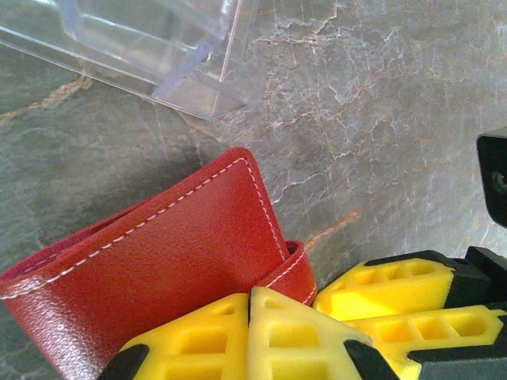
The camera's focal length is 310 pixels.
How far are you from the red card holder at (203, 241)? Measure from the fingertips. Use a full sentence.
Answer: The separation between the fingertips and the red card holder measures 26 mm.
